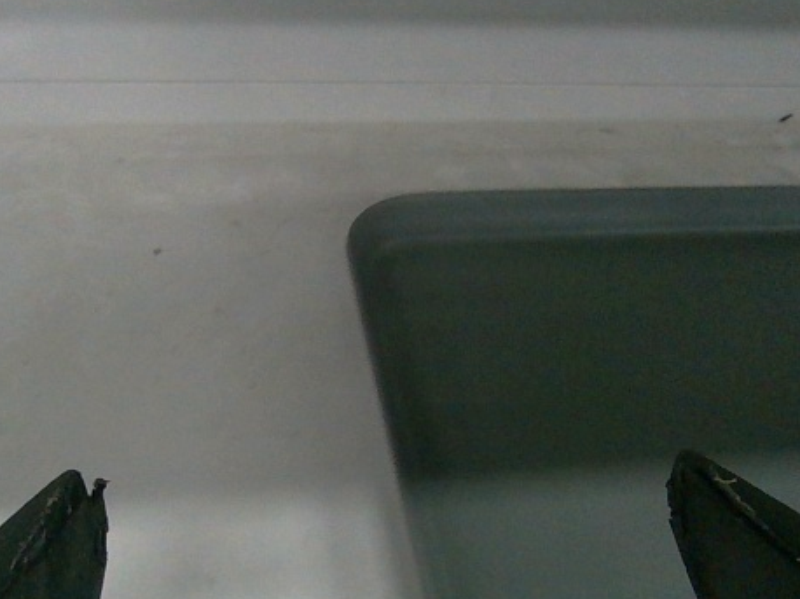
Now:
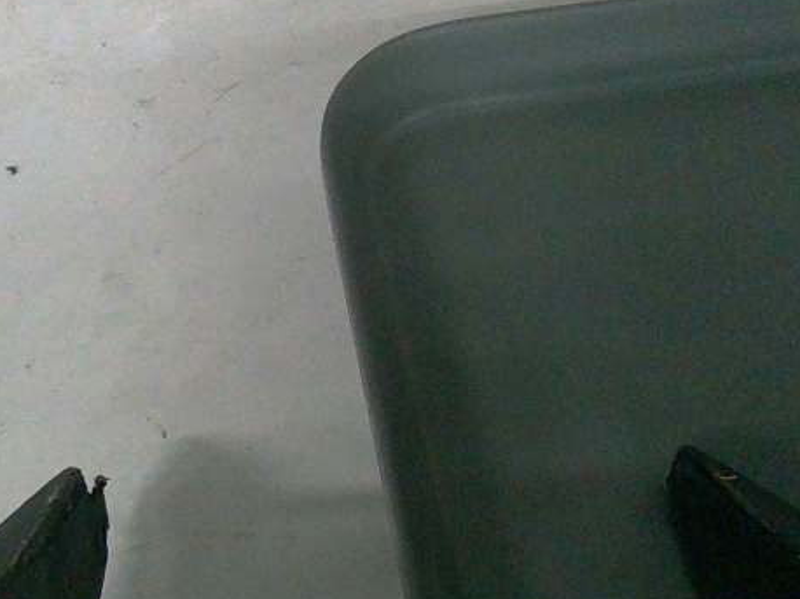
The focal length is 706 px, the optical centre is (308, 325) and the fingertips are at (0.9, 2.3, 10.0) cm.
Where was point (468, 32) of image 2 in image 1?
[428, 200]
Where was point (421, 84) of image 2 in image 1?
[400, 225]
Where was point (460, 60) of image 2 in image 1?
[423, 214]
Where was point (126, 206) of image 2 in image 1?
[224, 277]
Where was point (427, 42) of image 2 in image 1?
[404, 203]
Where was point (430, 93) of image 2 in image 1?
[406, 230]
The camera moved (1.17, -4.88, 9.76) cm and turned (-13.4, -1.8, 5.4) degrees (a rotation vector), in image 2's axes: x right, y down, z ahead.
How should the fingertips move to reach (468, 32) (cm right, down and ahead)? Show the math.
In image 1: (428, 200)
Lens distortion: small
With the camera's turn undone = (428, 200) rotated by (13.4, 1.8, -5.4) degrees = (439, 5)
Shift in x = 439 - 468 = -29 px
Pixels from centre = 439 - 308 = 131 px
Depth = (focal length * move right - pixels from centre * move ahead) / shift = (706 * 1.17 - 131 * 9.76) / (-29) = (826.02 - 1278.56) / (-29) = -452.54 / (-29) = 15.6 cm
Right of the camera = (x - centre x) * depth / focal length = (468 - 308) * 15.6 / 706 = 3.5 cm
Down from the camera = (y - centre y) * depth / focal length = (32 - 325) * 15.6 / 706 = -6.5 cm
From the fingertips = (right, down, depth) - fingertips = (3.5, -6.5, 15.6) - (0.9, 2.3, 10.0) = (2.6, -8.8, 5.6) cm
Is that point where the fingertips would close? no
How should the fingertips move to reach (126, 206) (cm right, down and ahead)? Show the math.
In image 1: (224, 277)
Lens distortion: small
With the camera's turn undone = (224, 277) rotated by (13.4, 1.8, -5.4) degrees = (231, 114)
Shift in x = 231 - 126 = 105 px
Pixels from centre = 231 - 308 = -77 px
Depth = (focal length * move right - pixels from centre * move ahead) / shift = (706 * 1.17 - (-77) * 9.76) / 105 = (826.02 - (-751.52)) / 105 = 1577.54 / 105 = 15.0 cm
Right of the camera = (x - centre x) * depth / focal length = (126 - 308) * 15.0 / 706 = -3.9 cm
Down from the camera = (y - centre y) * depth / focal length = (206 - 325) * 15.0 / 706 = -2.5 cm
From the fingertips = (right, down, depth) - fingertips = (-3.9, -2.5, 15.0) - (0.9, 2.3, 10.0) = (-4.8, -4.8, 5.0) cm
Is that point where the fingertips would close? no
